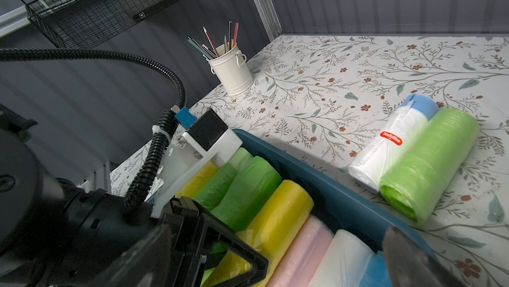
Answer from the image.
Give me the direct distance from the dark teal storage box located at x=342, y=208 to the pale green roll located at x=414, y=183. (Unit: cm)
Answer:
7.9
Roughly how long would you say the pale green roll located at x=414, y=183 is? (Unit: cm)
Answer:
13.6
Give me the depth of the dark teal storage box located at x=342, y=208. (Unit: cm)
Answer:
23.6
